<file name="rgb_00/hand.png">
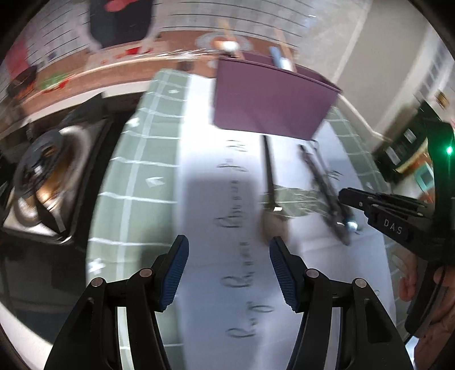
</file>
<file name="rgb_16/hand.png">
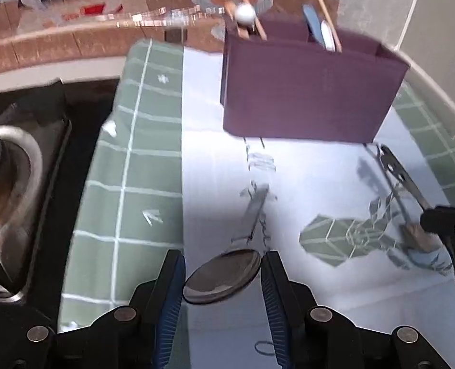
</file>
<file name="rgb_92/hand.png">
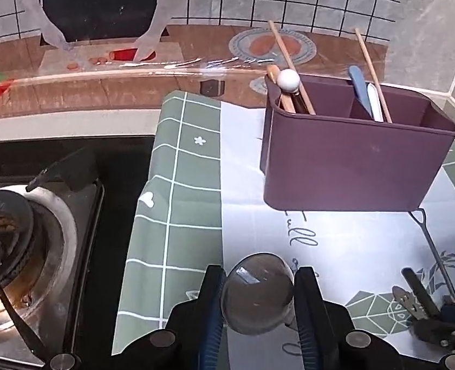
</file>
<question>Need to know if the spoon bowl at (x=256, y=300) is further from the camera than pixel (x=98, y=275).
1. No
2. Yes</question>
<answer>1</answer>
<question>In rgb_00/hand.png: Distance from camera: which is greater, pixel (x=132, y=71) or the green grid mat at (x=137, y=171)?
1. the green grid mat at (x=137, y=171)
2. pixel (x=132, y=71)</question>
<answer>2</answer>
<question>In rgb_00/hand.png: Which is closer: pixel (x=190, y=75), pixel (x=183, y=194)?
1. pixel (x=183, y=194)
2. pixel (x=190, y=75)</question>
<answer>1</answer>
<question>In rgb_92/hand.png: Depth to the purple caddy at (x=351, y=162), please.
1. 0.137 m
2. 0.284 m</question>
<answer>2</answer>
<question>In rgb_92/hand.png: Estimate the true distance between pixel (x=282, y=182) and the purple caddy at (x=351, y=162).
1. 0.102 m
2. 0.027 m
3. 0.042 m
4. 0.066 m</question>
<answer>4</answer>
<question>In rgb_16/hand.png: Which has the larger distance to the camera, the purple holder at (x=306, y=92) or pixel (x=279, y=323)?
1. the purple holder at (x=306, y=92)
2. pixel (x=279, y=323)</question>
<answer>1</answer>
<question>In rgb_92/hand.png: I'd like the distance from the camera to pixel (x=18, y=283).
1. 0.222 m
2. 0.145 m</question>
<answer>1</answer>
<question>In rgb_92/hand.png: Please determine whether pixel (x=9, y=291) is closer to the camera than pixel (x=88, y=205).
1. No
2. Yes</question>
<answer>2</answer>
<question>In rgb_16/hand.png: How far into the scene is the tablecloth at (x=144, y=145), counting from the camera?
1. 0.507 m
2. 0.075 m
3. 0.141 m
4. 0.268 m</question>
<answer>4</answer>
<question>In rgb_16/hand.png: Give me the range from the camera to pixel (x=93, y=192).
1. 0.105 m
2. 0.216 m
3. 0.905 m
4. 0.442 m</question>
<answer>2</answer>
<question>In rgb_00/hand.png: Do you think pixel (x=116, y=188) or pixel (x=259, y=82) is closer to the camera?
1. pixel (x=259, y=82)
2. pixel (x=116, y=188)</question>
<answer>2</answer>
